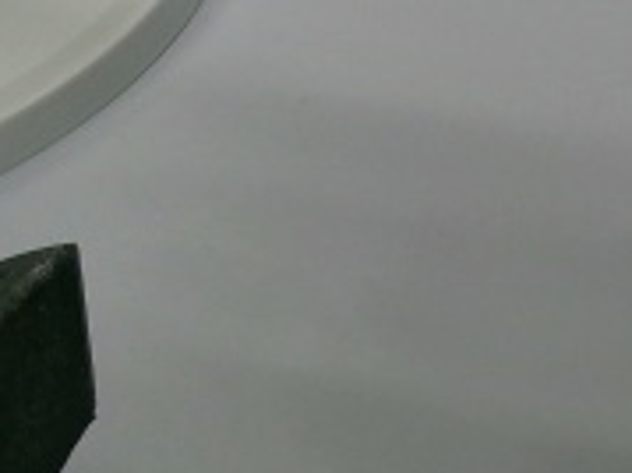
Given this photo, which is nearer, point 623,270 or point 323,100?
point 623,270

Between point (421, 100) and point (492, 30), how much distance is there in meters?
0.029

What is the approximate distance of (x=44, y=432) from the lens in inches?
3.11

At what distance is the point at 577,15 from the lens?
17.8 cm

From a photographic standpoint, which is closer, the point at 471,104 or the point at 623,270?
the point at 623,270

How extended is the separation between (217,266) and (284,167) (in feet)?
0.086

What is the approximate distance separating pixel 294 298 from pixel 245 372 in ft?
0.053

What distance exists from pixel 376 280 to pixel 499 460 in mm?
38

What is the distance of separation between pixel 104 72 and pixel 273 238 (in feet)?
0.183

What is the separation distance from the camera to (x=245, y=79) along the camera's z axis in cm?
17.1

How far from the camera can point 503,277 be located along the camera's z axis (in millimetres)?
137

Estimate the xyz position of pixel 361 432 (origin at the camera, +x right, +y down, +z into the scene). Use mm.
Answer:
(8, 31, 122)

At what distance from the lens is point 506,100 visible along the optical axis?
0.163 metres

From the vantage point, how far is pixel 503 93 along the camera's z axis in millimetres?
164

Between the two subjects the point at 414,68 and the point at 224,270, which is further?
the point at 414,68

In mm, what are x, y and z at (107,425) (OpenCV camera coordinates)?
(-33, 30, 126)

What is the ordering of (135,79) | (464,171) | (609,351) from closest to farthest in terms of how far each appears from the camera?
(609,351), (464,171), (135,79)

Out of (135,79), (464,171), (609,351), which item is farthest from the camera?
(135,79)

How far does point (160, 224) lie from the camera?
149 mm

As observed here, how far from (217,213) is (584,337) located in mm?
71

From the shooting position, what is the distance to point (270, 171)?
15.5cm

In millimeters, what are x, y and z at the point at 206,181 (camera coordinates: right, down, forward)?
(-21, -11, 154)

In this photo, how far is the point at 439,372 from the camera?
12.7cm
